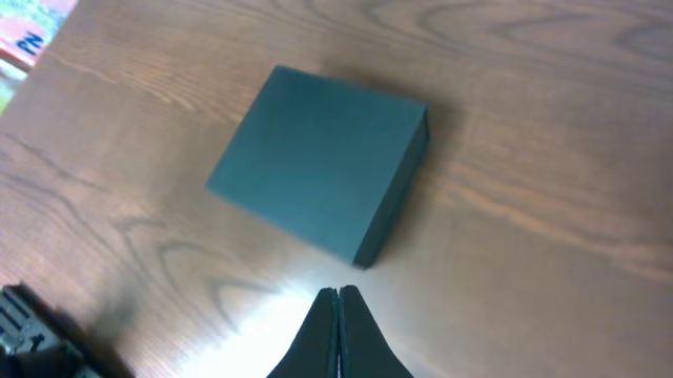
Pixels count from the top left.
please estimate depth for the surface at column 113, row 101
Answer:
64.5 centimeters
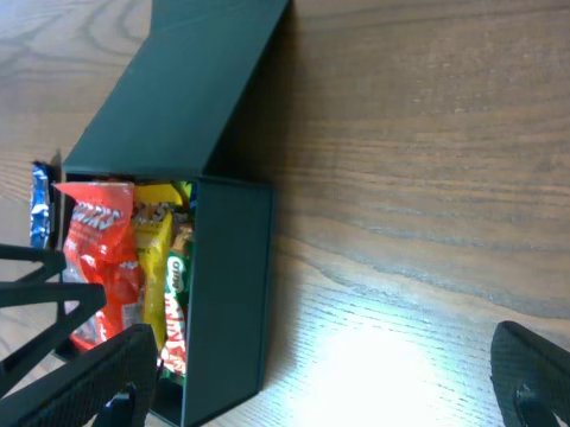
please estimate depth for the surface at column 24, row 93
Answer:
65.5 centimeters
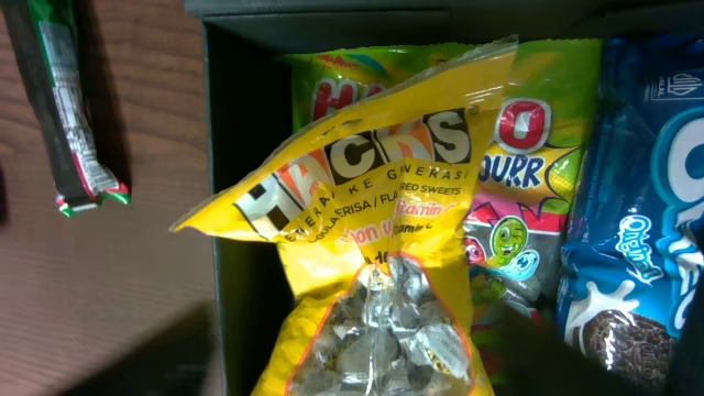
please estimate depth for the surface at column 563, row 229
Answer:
15.7 centimeters
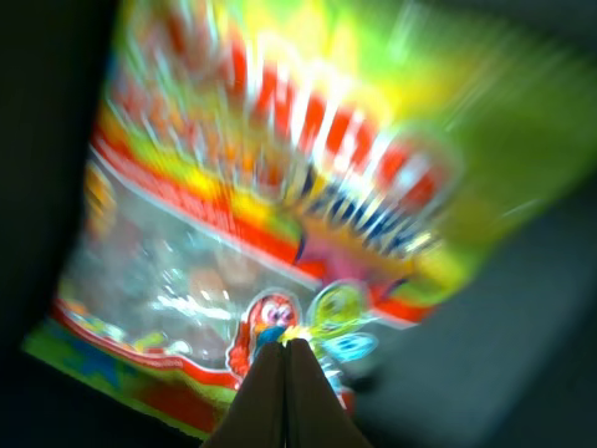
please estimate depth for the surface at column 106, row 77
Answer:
14.3 centimeters
